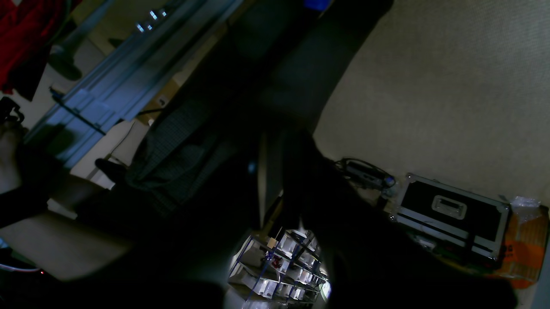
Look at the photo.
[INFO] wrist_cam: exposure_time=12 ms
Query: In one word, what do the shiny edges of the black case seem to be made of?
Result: Metal
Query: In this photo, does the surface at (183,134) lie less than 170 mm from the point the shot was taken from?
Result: No
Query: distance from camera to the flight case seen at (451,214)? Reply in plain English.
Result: Seen from the camera, the flight case seen at (451,214) lies at a depth of 1418 mm.
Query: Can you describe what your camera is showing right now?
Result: It's a dark, tilted view with large black shapes across the middle, a bare arm on the left, a black case with silver edges on the right, and cluttered shelves in the background.
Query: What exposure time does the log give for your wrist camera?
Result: 12 ms
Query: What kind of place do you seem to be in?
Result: It looks like a dim, cluttered indoor room, perhaps a workshop or lab.
